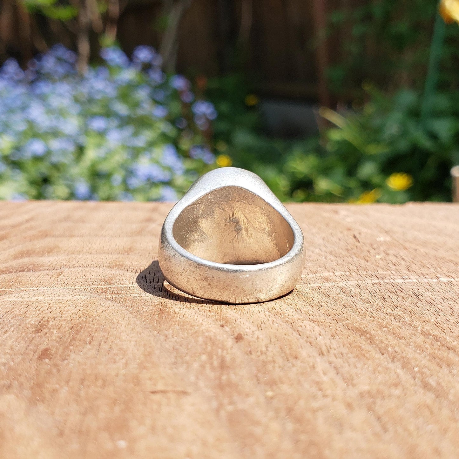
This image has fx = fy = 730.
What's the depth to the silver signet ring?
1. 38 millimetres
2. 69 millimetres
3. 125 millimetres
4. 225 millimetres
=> 3. 125 millimetres
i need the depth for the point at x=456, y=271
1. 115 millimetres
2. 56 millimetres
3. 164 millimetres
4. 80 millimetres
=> 1. 115 millimetres
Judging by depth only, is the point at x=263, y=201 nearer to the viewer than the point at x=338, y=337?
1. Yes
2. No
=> 2. No
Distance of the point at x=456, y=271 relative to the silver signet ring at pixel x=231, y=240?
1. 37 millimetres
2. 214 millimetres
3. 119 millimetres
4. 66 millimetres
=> 1. 37 millimetres
